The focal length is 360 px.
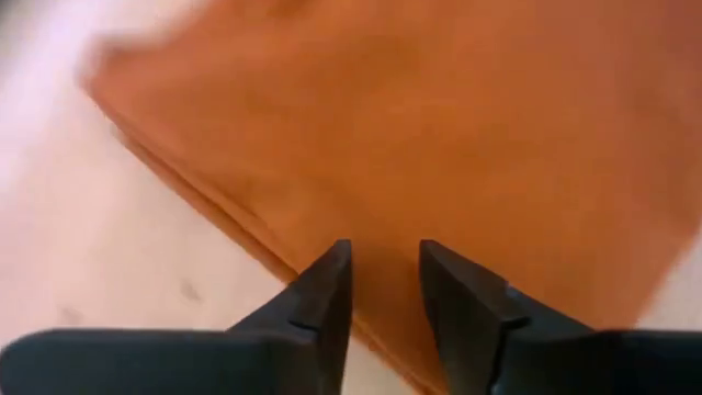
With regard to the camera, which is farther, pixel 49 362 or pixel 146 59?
pixel 146 59

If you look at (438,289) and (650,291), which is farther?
(650,291)

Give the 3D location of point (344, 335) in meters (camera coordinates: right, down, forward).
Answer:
(-0.002, 0.033, 0.088)

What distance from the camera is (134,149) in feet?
0.532

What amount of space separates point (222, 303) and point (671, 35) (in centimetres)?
22.9

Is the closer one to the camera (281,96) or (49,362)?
(49,362)

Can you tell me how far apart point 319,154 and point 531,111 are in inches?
3.71

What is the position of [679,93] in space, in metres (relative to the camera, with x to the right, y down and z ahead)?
(0.140, -0.046, 0.152)

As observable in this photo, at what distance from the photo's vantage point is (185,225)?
157mm

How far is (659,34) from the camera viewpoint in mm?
158

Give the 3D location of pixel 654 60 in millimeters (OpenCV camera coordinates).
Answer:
(133, -62, 156)

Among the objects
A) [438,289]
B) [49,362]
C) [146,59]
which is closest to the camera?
[49,362]

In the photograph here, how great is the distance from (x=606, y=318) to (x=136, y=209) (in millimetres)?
200

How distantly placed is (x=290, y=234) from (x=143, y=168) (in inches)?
3.19

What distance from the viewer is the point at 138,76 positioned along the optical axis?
0.160 m

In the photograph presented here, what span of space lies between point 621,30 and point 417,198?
123 millimetres

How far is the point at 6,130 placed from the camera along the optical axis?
0.559ft

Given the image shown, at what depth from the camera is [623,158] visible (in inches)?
5.81

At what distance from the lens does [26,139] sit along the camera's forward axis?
16.9 centimetres

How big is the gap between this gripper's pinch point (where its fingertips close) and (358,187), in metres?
0.046

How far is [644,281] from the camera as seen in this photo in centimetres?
13.7

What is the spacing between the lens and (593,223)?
0.142 meters

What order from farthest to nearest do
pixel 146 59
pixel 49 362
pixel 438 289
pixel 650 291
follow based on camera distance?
1. pixel 146 59
2. pixel 650 291
3. pixel 438 289
4. pixel 49 362

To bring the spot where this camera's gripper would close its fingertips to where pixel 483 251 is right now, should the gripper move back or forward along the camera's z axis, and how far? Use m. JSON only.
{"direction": "forward", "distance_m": 0.032}

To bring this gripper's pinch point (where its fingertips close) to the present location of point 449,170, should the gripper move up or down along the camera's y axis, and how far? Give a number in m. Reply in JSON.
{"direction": "up", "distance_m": 0.032}

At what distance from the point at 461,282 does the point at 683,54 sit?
0.167m

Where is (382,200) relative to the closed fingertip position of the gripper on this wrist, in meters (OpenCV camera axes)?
(0.001, -0.019, 0.037)
